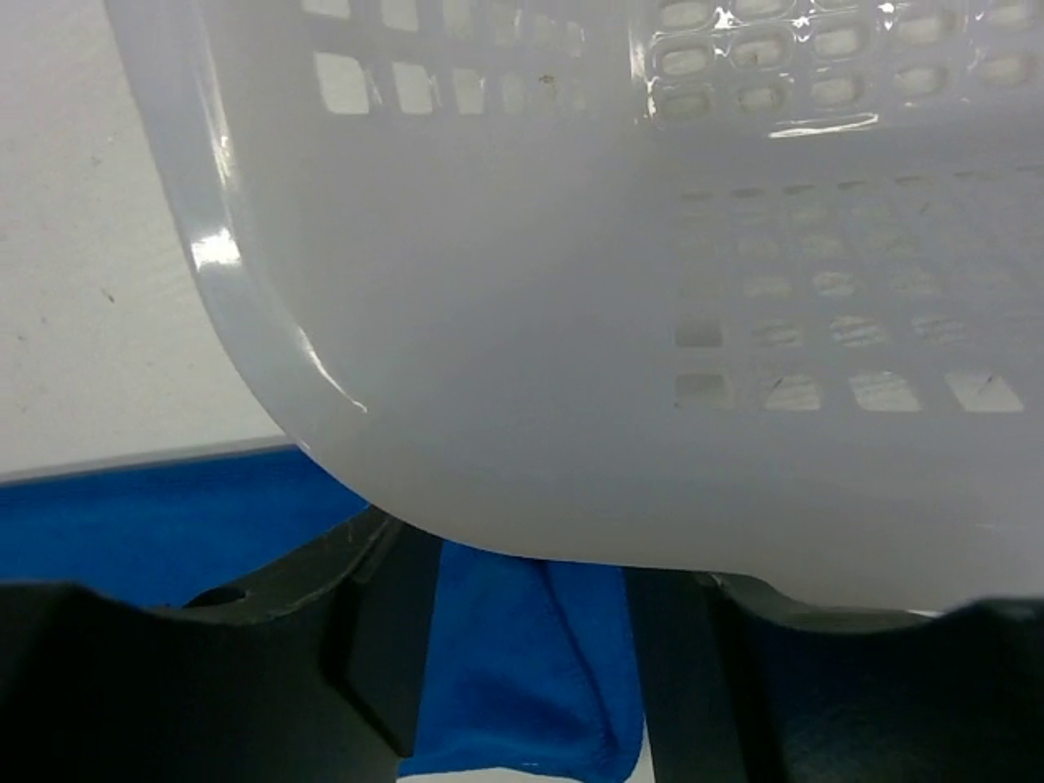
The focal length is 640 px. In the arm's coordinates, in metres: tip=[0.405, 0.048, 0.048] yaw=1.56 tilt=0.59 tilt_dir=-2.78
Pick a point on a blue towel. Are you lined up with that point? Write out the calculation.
Blue towel: pixel (522, 669)
Where the gripper would land: (559, 426)
Error right in the image ≈ -0.012 m
Error up in the image ≈ -0.092 m
Image right, in the arm's axes = (cos(yaw), sin(yaw)) = (cos(1.56), sin(1.56)) = (0.011, 1.000)
Image up, in the arm's axes = (-sin(yaw), cos(yaw)) = (-1.000, 0.011)
Move = error right × image right + error up × image up = -0.012 × (0.011, 1.000) + (-0.092) × (-1.000, 0.011) = (0.092, -0.013) m
New position = tip + move = (0.405, 0.048) + (0.092, -0.013) = (0.497, 0.035) m
Length of the move = √(0.092² + (-0.013)²) = 0.093 m
Lined up (within 0.02 m)? 0.093 ≥ 0.02, so no
